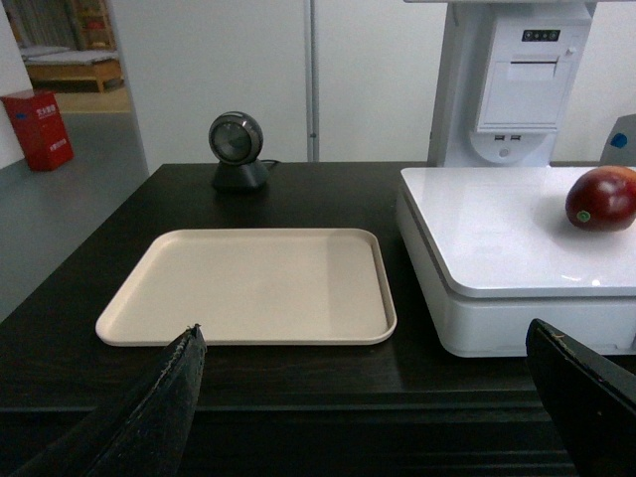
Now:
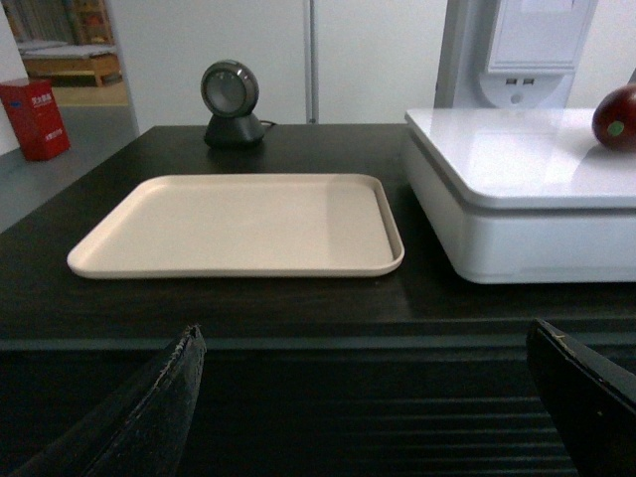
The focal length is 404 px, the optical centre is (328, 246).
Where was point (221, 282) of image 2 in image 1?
[233, 349]
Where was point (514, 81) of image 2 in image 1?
[502, 138]
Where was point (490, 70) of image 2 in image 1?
[479, 129]
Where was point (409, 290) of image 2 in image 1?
[401, 359]
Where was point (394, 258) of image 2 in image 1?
[387, 327]
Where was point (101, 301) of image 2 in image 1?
[128, 369]
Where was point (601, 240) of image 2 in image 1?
[568, 323]
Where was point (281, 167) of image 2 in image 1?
[285, 215]
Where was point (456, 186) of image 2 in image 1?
[442, 270]
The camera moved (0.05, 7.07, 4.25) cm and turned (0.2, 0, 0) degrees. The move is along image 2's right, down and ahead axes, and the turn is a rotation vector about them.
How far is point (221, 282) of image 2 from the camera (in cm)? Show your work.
Same point in image 1: (233, 349)
Lens distortion: small
Without the rotation = (233, 349) rotated by (-0.2, 0, 0) degrees = (233, 351)
Shift in y = 351 - 282 = 69 px
Pixels from centre = 351 - 246 = 105 px
Depth = (focal length * move down - pixels from centre * move ahead) / shift = (404 * 7.07 - 105 * 4.25) / 69 = (2856.28 - 446.25) / 69 = 2410.03 / 69 = 34.9 cm
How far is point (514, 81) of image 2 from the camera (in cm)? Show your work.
Same point in image 1: (502, 138)
Lens distortion: small
Without the rotation = (502, 138) rotated by (-0.2, 0, 0) degrees = (502, 140)
Shift in y = 140 - 81 = 59 px
Pixels from centre = 140 - 246 = -106 px
Depth = (focal length * move down - pixels from centre * move ahead) / shift = (404 * 7.07 - (-106) * 4.25) / 59 = (2856.28 - (-450.5)) / 59 = 3306.78 / 59 = 56.0 cm
